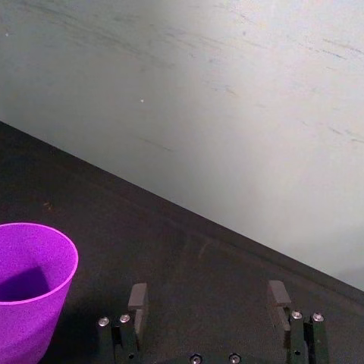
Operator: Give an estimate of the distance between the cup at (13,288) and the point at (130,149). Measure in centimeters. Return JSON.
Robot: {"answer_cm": 58.7}
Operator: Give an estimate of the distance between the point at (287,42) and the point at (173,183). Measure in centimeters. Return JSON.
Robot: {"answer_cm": 41.1}
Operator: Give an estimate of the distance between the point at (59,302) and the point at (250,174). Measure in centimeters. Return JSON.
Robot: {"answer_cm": 58.1}
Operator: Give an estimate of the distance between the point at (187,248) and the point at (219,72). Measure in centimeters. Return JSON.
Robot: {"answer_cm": 42.4}
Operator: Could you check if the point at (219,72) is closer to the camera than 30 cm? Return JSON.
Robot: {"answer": false}
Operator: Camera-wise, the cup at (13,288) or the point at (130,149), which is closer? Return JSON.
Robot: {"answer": "cup at (13,288)"}
